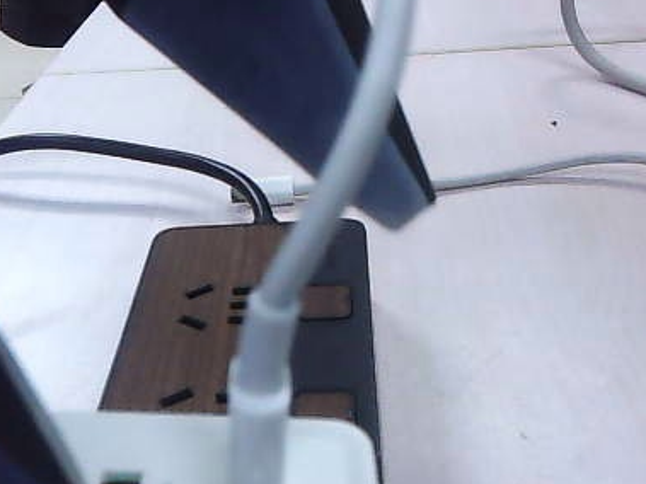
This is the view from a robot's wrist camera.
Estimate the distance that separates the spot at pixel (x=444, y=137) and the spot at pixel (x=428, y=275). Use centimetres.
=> Around 10.1 centimeters, point to point.
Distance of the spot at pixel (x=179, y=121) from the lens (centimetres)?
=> About 39.2 centimeters.
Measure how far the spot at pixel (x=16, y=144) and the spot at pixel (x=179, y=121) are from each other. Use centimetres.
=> The distance is about 8.1 centimeters.
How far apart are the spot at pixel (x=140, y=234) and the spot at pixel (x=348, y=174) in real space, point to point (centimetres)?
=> Roughly 24.7 centimeters.
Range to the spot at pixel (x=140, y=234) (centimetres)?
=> It's 31.2 centimeters away.
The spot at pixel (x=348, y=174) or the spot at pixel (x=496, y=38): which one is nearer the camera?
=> That would be the spot at pixel (x=348, y=174).
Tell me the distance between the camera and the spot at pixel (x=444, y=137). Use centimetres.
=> 36.0 centimeters.
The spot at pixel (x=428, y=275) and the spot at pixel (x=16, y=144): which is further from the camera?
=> Probably the spot at pixel (x=16, y=144).
